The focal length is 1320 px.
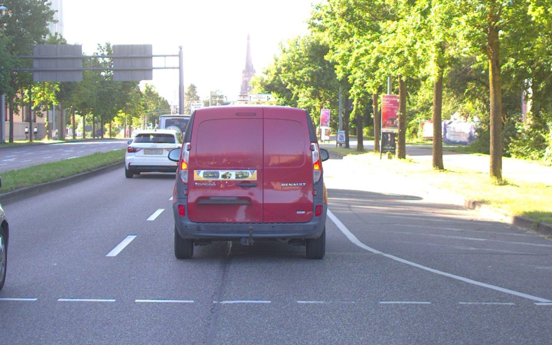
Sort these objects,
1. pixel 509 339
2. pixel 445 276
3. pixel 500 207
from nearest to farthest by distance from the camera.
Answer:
1. pixel 509 339
2. pixel 445 276
3. pixel 500 207

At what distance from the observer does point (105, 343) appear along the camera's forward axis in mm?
9538

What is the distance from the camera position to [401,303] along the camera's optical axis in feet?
38.8

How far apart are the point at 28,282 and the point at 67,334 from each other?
129 inches

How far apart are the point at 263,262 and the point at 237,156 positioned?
1.58m

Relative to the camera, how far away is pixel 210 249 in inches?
581

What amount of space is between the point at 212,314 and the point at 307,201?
3458 millimetres

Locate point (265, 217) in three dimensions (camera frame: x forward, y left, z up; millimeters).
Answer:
(14257, 118, -479)

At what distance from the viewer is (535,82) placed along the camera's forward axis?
5658 centimetres

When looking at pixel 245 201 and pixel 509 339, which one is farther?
pixel 245 201

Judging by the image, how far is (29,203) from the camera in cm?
2530

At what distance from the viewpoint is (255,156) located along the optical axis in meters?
14.3

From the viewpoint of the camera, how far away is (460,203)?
28016mm

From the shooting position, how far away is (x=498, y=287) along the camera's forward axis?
43.4ft

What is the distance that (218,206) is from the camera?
14308 millimetres

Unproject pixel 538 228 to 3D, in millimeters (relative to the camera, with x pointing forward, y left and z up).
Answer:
(21044, -4163, -882)

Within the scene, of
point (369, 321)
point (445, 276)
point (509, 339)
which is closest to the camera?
point (509, 339)

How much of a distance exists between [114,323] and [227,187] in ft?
13.0

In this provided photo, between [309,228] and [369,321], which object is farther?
[309,228]

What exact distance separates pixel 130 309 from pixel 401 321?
2326 millimetres

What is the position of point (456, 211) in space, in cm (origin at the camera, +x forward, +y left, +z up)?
(2551, -348, -75)

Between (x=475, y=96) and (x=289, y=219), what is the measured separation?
56822 mm

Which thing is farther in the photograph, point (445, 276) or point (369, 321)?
point (445, 276)
